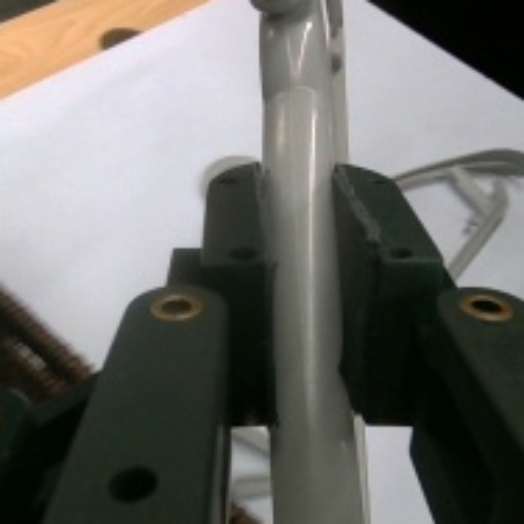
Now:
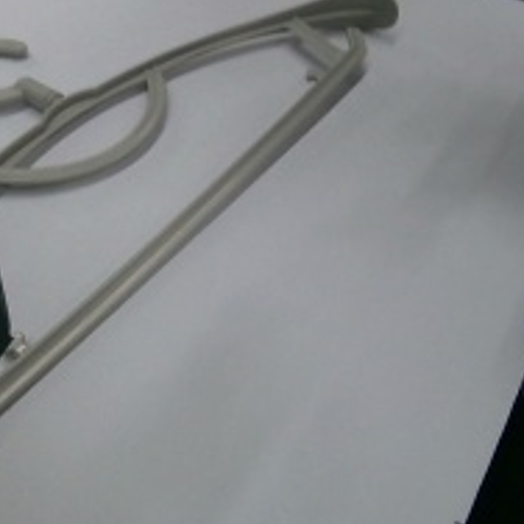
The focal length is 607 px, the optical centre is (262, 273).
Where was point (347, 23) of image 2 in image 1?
[492, 170]
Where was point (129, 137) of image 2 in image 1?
hidden
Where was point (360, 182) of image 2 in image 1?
hidden
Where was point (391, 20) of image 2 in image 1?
out of view
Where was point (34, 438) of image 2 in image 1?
hidden
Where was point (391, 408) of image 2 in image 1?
out of view
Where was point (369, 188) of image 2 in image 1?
hidden
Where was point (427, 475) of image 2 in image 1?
out of view
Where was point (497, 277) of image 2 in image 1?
out of view
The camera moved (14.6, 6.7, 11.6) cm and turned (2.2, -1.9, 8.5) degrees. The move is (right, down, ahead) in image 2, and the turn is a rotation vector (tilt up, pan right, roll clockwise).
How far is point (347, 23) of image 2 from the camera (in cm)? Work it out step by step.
Same point in image 1: (492, 170)
Lens distortion: small
Without the rotation = (492, 170) rotated by (-2.2, 1.9, -8.5) degrees = (497, 158)
Parallax in x = 497 - 347 = 150 px
Pixels from centre = 497 - 262 = 235 px
Depth = (focal length × move right - pixels from centre × move ahead) / parallax = (607 × 14.6 - 235 × 11.6) / 150 = (8862.2 - 2726) / 150 = 6136.2 / 150 = 40.9 cm
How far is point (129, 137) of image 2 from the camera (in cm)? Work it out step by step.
Same point in image 1: hidden, so can't triangulate
Depth ≈ 31.2 cm
